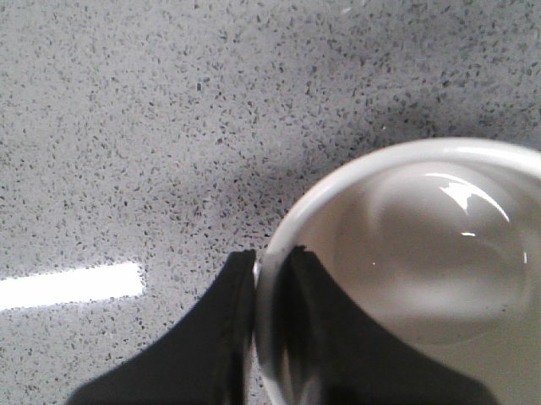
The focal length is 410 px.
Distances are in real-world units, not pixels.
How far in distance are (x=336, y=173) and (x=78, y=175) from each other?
17.2cm

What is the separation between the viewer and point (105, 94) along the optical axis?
8.67 inches

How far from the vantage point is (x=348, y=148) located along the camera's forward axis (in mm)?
186

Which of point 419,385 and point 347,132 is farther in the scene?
point 347,132

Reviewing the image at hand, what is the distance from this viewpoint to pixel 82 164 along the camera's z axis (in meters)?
0.23

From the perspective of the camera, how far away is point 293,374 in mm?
101

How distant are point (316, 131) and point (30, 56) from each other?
0.548 feet

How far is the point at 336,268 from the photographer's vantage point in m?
0.18

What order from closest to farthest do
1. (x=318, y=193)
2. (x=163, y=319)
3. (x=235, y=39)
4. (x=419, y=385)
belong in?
(x=419, y=385) < (x=318, y=193) < (x=235, y=39) < (x=163, y=319)

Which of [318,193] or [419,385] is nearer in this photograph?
[419,385]

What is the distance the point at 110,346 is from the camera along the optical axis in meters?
0.23

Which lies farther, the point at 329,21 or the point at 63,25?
the point at 63,25

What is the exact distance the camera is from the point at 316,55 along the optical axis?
0.19 meters

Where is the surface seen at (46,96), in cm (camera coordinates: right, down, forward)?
(-12.4, -4.8, 23.1)

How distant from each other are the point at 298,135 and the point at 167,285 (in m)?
0.10

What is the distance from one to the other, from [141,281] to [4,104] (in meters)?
0.13

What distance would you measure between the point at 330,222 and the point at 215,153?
0.07m

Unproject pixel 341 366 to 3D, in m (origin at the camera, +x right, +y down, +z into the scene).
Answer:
(0.011, 0.029, 0.066)

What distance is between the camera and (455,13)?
0.17 m

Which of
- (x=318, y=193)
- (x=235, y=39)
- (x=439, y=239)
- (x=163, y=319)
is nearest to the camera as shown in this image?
(x=318, y=193)

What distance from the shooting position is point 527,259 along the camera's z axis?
16.1cm

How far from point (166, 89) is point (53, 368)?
0.17 meters

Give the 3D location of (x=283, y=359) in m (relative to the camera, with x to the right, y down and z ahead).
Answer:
(0.003, 0.047, 0.112)
